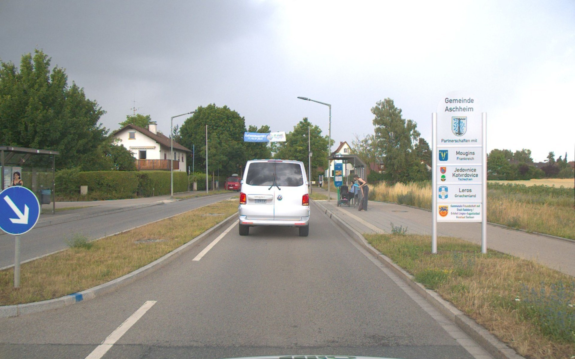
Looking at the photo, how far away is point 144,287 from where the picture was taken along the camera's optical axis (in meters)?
6.77

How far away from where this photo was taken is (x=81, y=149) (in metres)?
22.5

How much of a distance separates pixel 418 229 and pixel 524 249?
3.94 m

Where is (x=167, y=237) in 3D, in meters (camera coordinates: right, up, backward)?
(-3.08, -1.44, -11.97)

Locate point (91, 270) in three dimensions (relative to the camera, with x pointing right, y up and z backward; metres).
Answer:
(-3.10, -1.38, -7.46)

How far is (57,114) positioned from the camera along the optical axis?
22.0m

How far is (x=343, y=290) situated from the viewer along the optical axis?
262 inches

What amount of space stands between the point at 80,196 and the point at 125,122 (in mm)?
47128

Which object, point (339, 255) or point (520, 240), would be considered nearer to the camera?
point (339, 255)

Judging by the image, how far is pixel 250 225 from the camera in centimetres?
1179

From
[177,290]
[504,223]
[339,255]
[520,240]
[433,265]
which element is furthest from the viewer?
[504,223]

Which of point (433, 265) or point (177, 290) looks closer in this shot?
point (177, 290)

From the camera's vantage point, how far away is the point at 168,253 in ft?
29.7

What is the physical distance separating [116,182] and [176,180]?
10652 millimetres

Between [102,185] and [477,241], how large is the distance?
31.8 metres

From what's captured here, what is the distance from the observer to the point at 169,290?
260 inches

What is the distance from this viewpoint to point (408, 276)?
24.1 ft

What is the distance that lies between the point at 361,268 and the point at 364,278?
0.76 meters

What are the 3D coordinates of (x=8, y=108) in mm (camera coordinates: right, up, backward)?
(-11941, 2726, -20362)

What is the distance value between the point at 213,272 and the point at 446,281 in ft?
12.0

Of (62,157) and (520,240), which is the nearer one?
(520,240)

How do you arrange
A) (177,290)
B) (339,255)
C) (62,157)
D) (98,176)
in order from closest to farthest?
(177,290), (339,255), (62,157), (98,176)

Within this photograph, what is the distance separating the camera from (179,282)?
7052 millimetres
